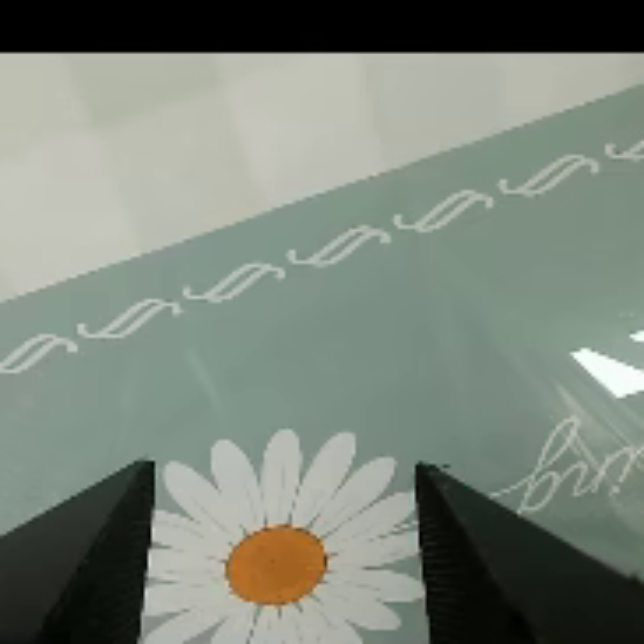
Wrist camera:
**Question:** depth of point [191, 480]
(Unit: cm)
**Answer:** 29.6 cm.

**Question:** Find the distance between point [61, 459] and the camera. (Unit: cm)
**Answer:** 28.3 cm.

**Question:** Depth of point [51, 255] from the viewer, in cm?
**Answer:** 25.6 cm.

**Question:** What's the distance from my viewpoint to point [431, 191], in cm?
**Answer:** 27.0 cm.

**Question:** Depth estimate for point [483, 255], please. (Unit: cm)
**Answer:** 28.2 cm.

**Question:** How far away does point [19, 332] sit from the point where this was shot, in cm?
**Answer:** 26.4 cm.

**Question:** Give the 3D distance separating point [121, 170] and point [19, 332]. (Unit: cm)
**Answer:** 6.2 cm.

